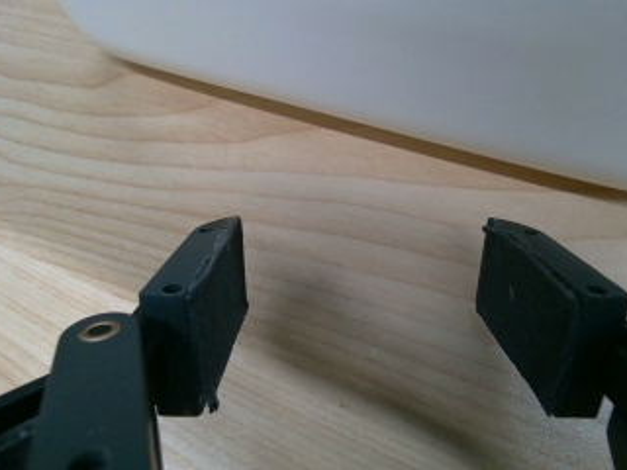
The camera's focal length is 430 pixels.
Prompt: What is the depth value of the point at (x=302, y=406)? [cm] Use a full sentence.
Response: Measured from the camera, the point at (x=302, y=406) is 10.4 centimetres away.

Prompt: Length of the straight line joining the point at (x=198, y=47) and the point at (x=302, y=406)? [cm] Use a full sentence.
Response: Going straight from the point at (x=198, y=47) to the point at (x=302, y=406) covers 11.3 centimetres.

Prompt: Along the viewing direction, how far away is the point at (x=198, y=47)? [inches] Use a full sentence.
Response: The z-distance from the camera to the point at (x=198, y=47) is 5.4 inches.

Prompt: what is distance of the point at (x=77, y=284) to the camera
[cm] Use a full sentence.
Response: From where the picture was taken, the point at (x=77, y=284) is about 13.3 centimetres away.

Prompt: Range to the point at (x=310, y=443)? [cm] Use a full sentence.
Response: The distance from the camera to the point at (x=310, y=443) is 10.0 centimetres.

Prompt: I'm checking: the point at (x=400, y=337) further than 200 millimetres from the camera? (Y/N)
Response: N

